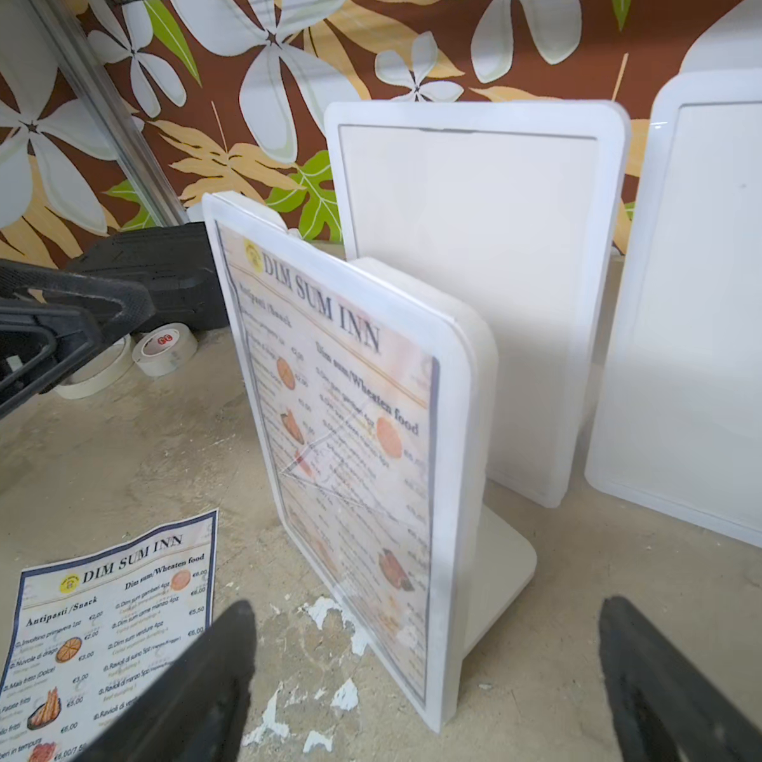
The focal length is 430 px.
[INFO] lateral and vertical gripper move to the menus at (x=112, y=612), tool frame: Left 221 millimeters, then down 182 millimeters
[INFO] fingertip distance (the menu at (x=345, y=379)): 82 millimeters
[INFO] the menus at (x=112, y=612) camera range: 299 millimeters
